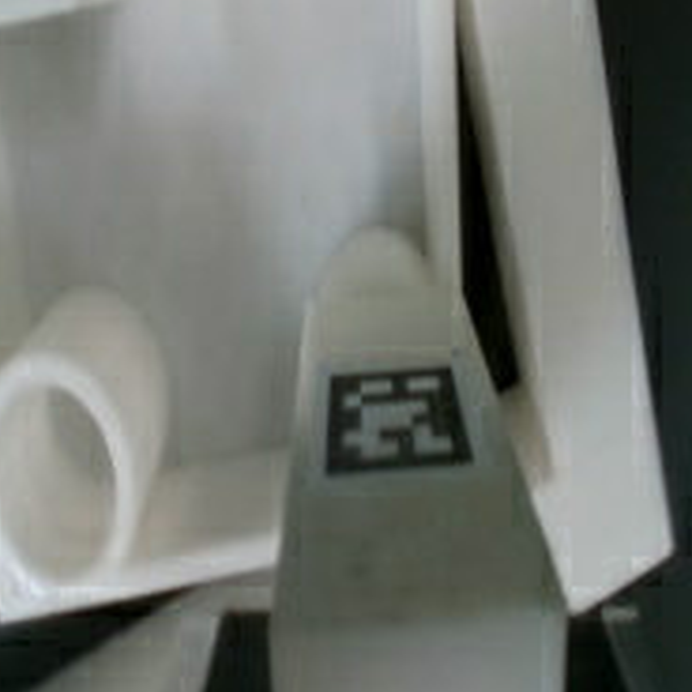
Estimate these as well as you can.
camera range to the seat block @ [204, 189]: 13.9 centimetres
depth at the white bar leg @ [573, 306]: 11.4 centimetres
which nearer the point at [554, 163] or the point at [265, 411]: The point at [554, 163]
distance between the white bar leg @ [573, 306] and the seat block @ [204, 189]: 8.2 centimetres
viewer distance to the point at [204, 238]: 14.1 centimetres
